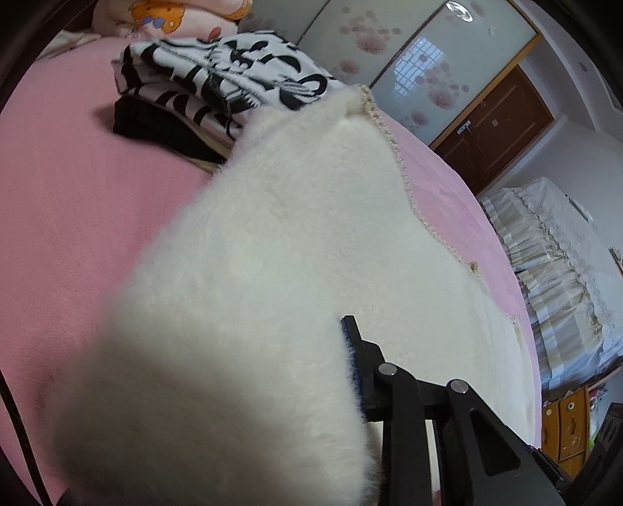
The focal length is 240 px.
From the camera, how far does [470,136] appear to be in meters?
1.92

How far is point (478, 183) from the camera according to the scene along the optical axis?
2.27m

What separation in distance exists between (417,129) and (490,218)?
0.94m

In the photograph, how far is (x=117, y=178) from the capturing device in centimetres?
13.7

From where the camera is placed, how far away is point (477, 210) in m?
0.84

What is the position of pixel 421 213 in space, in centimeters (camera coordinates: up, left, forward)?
(9.0, -20.0, 38.9)

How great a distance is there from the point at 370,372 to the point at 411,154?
821 mm

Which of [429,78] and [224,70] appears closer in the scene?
[224,70]

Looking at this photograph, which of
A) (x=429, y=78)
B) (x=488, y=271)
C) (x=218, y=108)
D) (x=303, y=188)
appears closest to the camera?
(x=303, y=188)

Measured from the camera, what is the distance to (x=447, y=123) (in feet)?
4.92

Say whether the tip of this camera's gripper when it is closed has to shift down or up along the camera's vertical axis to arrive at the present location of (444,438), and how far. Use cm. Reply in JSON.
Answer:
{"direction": "down", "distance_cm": 1.8}

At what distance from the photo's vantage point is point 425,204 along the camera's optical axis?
17.24 inches

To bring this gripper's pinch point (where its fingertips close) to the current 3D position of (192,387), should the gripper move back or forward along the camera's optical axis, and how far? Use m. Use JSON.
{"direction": "back", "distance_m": 0.069}

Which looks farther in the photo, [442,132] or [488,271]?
[442,132]

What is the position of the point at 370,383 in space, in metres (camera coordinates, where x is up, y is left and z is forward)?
(-0.039, -0.020, 0.068)

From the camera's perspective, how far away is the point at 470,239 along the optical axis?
50.0cm

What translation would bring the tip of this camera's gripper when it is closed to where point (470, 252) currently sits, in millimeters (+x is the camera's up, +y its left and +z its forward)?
(59, -353, 309)

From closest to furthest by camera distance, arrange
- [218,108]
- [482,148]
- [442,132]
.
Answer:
[218,108] < [442,132] < [482,148]

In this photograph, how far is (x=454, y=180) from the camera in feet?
3.12

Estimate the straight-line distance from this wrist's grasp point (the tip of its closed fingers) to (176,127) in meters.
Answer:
0.21

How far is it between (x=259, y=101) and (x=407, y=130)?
1.21 metres

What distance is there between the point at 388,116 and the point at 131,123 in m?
1.25

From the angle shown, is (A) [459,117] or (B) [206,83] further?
(A) [459,117]

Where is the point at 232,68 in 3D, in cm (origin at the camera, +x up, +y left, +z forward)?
(17.3, 6.8, 15.1)

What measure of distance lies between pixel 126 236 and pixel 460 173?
3067mm

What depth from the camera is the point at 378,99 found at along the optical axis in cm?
154.5

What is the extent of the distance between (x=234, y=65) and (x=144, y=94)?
0.09 m
